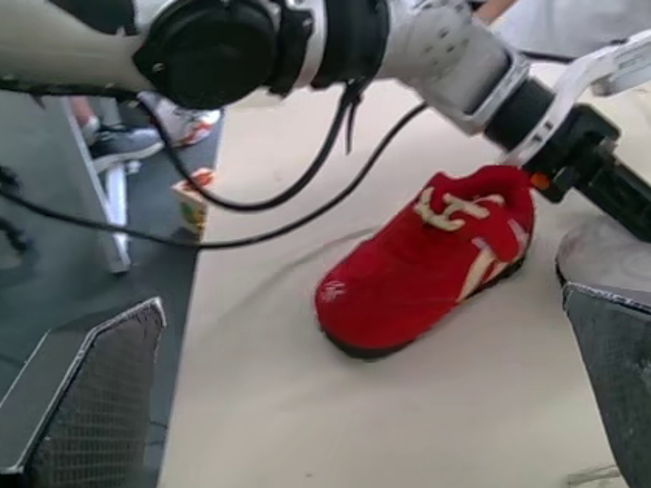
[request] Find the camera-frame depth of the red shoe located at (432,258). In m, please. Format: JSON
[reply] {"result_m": 0.356}
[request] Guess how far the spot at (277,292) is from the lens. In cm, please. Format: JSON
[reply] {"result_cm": 40.5}
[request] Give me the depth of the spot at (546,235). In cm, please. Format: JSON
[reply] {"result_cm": 43.3}
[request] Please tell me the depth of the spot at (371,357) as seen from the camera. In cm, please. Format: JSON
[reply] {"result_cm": 35.4}
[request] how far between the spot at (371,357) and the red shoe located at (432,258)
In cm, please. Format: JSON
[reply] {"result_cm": 6.8}
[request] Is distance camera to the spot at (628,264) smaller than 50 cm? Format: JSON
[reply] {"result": true}
